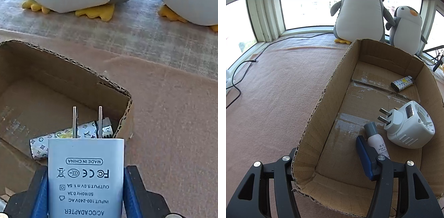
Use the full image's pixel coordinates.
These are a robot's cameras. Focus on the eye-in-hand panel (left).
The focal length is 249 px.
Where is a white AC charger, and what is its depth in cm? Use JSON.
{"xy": [84, 183], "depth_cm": 10.6}
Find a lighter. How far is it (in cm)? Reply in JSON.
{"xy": [40, 146], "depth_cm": 23.3}
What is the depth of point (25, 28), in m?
0.352
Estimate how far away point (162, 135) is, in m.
0.238
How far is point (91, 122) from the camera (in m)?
0.239
